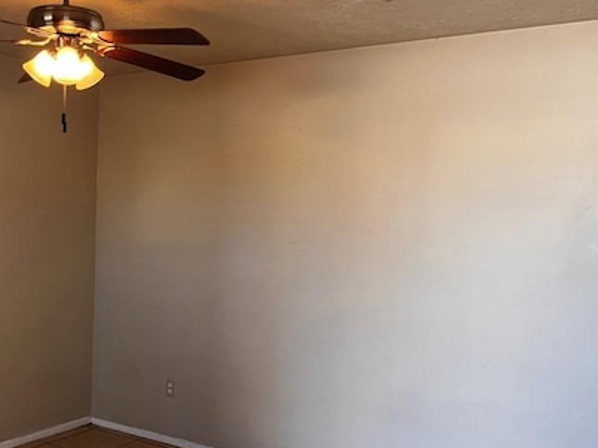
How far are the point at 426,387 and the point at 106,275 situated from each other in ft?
7.88

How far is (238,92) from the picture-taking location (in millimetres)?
4156

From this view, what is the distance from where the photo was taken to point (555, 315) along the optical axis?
10.6 ft

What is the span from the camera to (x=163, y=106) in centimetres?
445

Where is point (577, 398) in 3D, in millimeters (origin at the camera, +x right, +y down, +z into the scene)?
(1295, 812, 3189)

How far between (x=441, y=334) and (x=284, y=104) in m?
1.60

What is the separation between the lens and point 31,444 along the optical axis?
429cm

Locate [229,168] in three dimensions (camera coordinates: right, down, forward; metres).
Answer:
(-0.44, -0.35, 4.20)

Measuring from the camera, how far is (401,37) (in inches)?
138

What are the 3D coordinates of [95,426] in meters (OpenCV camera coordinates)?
(-1.45, 1.44, 4.71)

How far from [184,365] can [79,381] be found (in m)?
0.89

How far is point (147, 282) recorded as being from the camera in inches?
178

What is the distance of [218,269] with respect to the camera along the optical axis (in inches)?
167

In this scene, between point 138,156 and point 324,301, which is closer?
point 324,301

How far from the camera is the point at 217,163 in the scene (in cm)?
424

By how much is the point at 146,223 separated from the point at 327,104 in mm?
1538

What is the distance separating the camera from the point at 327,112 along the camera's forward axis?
3854 mm

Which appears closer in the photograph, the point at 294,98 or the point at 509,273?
the point at 509,273

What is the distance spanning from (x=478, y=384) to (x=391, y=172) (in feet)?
3.88

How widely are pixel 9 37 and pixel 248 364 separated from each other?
7.60 feet

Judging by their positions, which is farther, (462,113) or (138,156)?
(138,156)
